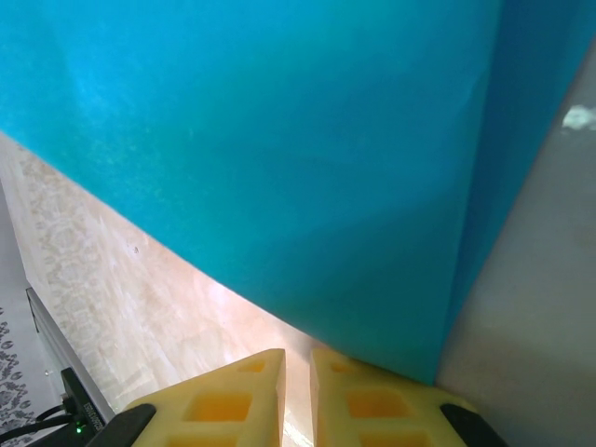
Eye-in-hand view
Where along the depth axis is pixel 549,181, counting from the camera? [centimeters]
5.0cm
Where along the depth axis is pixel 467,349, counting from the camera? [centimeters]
6.5cm
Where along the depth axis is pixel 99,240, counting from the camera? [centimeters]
21.0cm
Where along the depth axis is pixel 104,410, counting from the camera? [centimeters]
33.6cm
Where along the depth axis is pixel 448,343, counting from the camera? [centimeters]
6.7cm
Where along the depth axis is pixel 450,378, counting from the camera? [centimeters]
6.9cm
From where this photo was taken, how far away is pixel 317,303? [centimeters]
8.1cm
